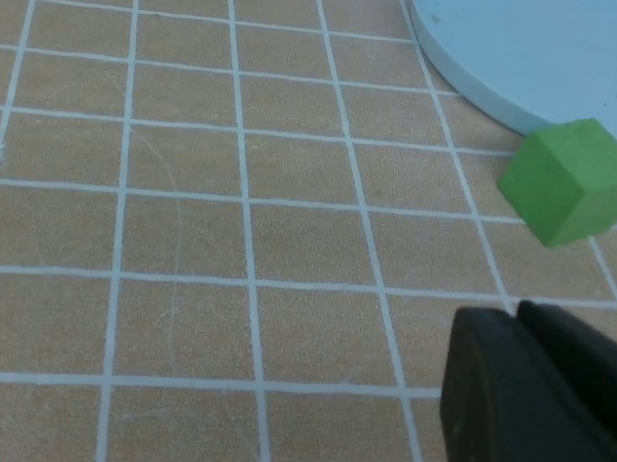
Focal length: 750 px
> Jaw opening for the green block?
51 millimetres
